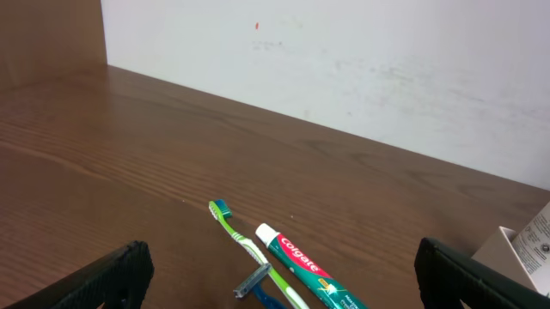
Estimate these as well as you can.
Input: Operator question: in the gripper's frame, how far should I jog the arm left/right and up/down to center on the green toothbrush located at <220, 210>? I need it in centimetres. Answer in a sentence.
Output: Aligning the claw with the green toothbrush located at <220, 210> in gripper coordinates takes 6.6 centimetres left and 13.0 centimetres down.
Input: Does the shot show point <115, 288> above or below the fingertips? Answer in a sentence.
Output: Point <115, 288> appears below the fingertips in the shot.
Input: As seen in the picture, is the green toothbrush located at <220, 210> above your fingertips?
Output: Yes.
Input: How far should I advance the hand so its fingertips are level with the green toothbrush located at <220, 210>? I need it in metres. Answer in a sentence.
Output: Counting only the direction the gripper points, the green toothbrush located at <220, 210> is ahead of the jaw tips by 0.194 metres.
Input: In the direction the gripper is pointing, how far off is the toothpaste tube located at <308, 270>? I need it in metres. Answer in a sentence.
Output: The forward offset of the toothpaste tube located at <308, 270> from the gripper's fingertips along the gripper's axis is 0.123 metres.
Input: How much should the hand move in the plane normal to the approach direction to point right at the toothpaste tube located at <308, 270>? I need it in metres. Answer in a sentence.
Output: The in-plane displacement from the gripper axis to the toothpaste tube located at <308, 270> amounts to 0.030 metres right and 0.148 metres down.
